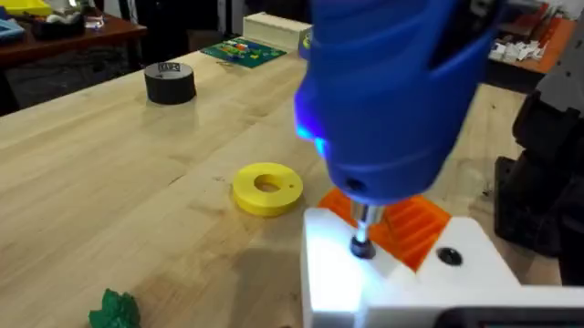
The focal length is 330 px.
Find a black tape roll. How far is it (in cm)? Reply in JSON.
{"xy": [169, 76], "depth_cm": 58.9}
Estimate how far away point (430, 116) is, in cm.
9.9
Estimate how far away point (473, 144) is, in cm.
59.4
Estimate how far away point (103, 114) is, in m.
0.549
